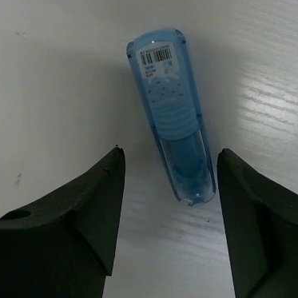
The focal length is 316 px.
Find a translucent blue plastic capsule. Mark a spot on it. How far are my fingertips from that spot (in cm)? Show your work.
Where the fingertips would meet: at (170, 156), depth ~ 14.9 cm
Translucent blue plastic capsule: at (168, 94), depth ~ 13.4 cm
Ahead = object depth - fingertip depth = 13.4 - 14.9 = -1.5 cm
Right of the fingertips ~ -0.1 cm
Down from the fingertips ~ -2.8 cm
Distance = sqrt(ahead**2 + right**2 + down**2) = sqrt((-1.5)**2 + (-0.1)**2 + (-2.8)**2) = 3.2 cm
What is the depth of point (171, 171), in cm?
14.5
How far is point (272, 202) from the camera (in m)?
0.084
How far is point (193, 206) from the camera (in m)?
0.162
